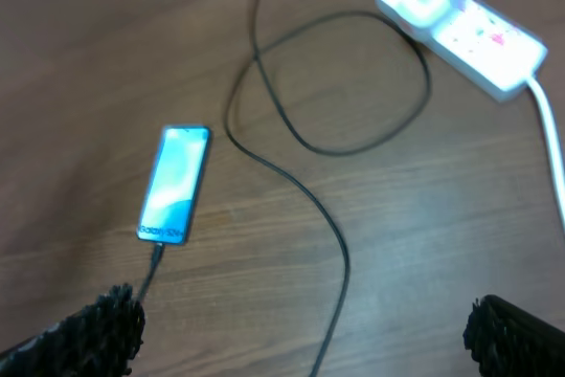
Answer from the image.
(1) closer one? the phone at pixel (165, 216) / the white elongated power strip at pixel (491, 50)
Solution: white elongated power strip
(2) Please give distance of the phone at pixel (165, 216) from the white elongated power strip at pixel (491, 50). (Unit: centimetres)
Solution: 42.0
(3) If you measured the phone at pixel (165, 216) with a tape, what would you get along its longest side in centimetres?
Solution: 16.2
